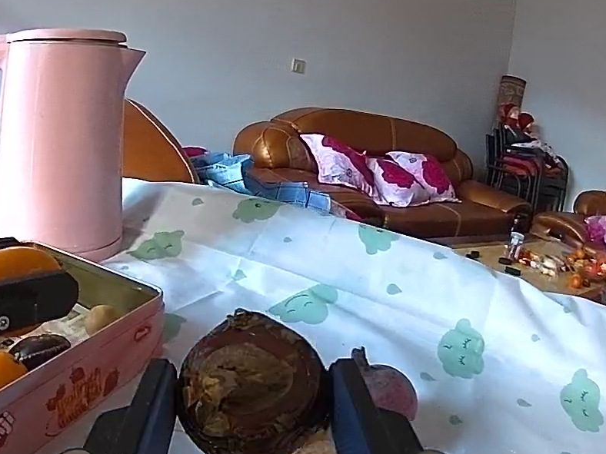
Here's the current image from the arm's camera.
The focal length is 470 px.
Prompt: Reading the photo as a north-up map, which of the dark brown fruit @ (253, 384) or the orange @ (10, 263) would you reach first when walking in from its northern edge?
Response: the orange

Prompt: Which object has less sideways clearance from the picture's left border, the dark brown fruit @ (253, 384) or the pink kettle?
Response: the pink kettle

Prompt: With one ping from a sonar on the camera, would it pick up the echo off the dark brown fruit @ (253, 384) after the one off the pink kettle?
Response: no

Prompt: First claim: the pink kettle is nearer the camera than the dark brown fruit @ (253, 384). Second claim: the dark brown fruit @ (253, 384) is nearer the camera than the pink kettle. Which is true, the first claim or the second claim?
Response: the second claim

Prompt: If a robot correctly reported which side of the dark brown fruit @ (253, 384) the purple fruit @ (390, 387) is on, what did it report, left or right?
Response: right

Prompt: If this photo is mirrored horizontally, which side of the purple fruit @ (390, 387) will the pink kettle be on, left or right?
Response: right

